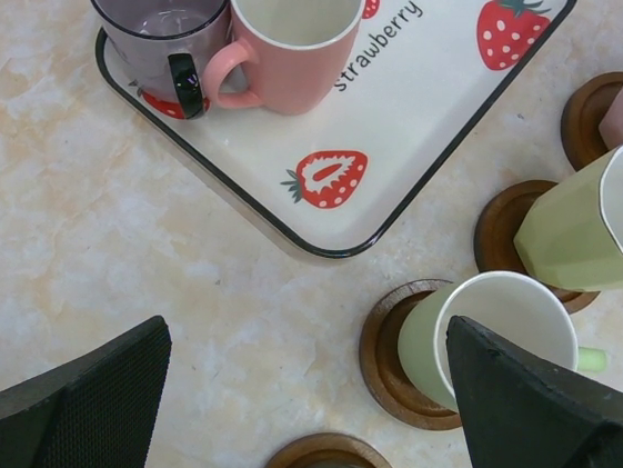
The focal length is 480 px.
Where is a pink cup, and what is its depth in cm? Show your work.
Pixel: (301, 71)
Opposite edges: (212, 57), (347, 57)
Apparent span = 347 - 212 = 135 px
True span ≈ 8.5 cm
Distance = focal length * true span / apparent span = 480 * 8.5 / 135 = 30.2 cm
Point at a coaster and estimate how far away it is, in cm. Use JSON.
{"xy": [506, 208], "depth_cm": 37.7}
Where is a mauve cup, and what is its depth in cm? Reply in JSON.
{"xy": [157, 41], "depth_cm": 28.4}
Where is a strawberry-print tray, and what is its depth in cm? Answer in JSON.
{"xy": [328, 169], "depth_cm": 37.4}
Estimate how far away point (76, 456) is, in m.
0.088
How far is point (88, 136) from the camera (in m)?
0.363
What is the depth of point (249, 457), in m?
0.336
